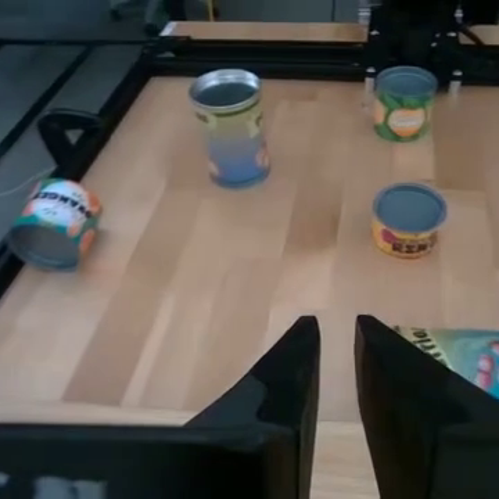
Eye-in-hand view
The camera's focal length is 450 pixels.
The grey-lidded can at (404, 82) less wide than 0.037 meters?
no
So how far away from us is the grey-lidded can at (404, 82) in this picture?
Maybe 494 millimeters.
